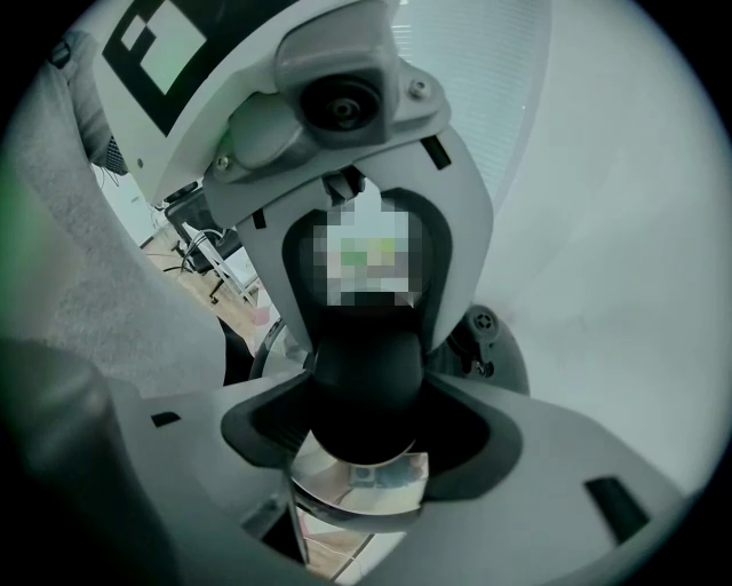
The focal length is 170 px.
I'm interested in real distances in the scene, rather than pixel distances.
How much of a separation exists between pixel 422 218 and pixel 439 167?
2.5 centimetres

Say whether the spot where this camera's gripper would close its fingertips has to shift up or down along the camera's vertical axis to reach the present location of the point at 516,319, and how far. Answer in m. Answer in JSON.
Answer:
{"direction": "down", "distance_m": 0.071}

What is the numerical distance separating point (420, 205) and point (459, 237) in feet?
0.08

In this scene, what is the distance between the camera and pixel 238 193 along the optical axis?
0.07 meters

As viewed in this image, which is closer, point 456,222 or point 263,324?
point 456,222

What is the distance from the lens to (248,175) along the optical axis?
0.06 meters

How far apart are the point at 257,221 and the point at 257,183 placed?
0.069 ft

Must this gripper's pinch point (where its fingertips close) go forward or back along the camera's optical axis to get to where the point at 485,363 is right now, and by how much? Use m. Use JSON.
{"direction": "back", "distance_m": 0.020}

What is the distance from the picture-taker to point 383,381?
0.07 meters

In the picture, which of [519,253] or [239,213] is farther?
[519,253]

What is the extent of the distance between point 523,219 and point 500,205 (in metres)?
0.09

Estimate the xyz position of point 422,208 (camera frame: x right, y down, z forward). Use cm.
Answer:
(2.6, -3.8, 7.5)

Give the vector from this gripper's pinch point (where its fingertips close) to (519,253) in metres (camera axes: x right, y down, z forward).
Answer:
(0.547, -0.180, 0.386)

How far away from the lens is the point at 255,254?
0.09 metres

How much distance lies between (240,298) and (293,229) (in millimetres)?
1700

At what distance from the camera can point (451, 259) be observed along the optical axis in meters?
0.08

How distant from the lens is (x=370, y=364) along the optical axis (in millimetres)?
79

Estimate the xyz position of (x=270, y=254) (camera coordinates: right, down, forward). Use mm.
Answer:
(-53, -19, 87)

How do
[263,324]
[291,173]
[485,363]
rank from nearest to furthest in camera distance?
[291,173] → [485,363] → [263,324]

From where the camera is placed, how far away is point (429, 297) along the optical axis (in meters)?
0.10

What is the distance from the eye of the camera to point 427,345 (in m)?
0.09

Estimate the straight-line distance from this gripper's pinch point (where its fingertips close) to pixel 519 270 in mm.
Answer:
725

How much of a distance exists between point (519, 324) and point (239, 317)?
1.90 meters

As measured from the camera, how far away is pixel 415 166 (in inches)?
2.42

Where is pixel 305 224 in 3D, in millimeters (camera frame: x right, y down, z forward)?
(-32, -34, 85)

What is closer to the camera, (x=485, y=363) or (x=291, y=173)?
(x=291, y=173)

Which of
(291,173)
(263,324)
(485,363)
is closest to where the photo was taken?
(291,173)
